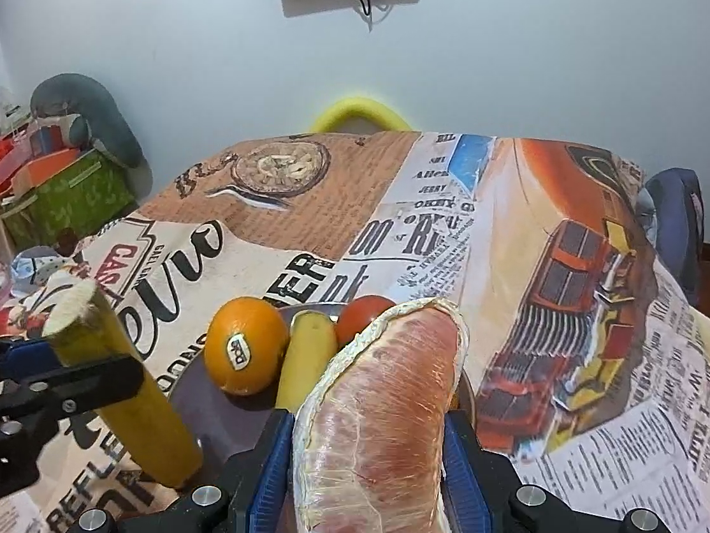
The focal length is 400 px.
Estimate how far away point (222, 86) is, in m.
1.101
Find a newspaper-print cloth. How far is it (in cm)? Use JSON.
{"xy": [593, 379], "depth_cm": 22.6}
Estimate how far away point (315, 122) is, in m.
1.160
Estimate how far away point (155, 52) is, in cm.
101.0
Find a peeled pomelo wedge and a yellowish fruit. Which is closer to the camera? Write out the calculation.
Peeled pomelo wedge: at (374, 532), depth ≈ 9.0 cm
Yellowish fruit: at (246, 336), depth ≈ 22.2 cm
Compare the depths: 9.0 < 22.2
Answer: peeled pomelo wedge
